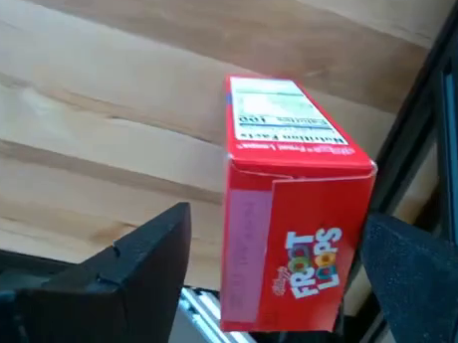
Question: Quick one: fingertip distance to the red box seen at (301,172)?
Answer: Approx. 0.023m.

